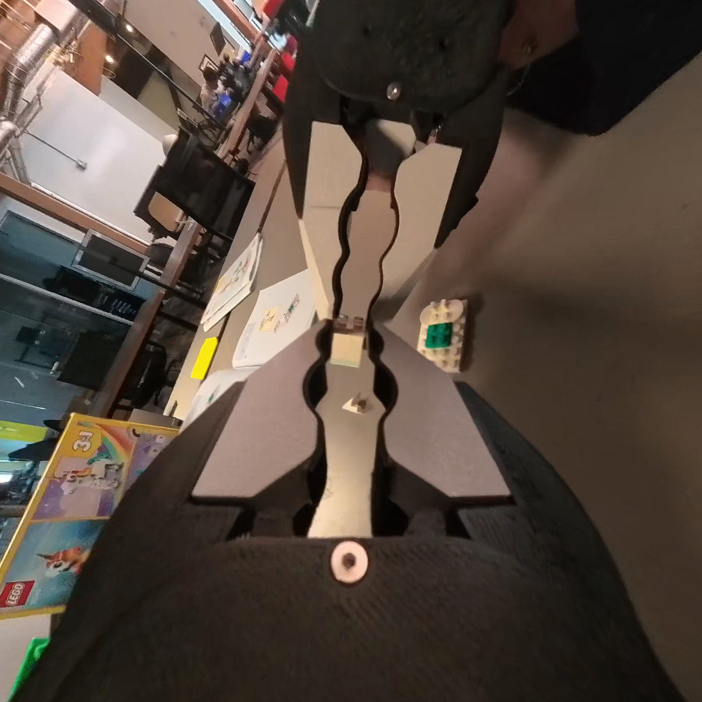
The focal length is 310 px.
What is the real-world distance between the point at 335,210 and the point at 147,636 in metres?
0.15

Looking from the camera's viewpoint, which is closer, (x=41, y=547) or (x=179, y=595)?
(x=179, y=595)

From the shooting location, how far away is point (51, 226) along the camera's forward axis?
15.819 ft

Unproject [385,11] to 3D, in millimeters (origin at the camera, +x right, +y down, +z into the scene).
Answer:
(13, -130, 118)

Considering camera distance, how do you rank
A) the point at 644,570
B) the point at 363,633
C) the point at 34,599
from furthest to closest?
1. the point at 34,599
2. the point at 644,570
3. the point at 363,633

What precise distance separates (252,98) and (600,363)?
344.4 centimetres

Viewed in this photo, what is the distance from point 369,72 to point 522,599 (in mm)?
171

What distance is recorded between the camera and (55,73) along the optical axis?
493.7 cm

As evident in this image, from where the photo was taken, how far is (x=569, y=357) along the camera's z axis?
0.15m

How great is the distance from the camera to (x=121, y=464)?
1.188 feet

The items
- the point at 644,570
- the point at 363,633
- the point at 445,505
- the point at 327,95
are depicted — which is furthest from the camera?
the point at 327,95

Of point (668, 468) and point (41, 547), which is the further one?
point (41, 547)

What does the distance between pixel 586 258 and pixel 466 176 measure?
0.08m

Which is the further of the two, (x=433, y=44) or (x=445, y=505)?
(x=433, y=44)

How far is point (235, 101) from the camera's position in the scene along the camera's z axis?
2.94 meters

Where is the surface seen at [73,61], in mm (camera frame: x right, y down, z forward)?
(-4513, -4699, 5033)

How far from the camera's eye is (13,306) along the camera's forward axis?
14.941 feet

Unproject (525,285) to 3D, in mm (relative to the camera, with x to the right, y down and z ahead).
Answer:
(100, -38, 175)

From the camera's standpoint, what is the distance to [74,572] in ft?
1.04

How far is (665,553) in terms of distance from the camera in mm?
104

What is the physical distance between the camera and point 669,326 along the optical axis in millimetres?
125

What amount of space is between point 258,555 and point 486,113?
0.17m

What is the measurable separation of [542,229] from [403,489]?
0.18 meters
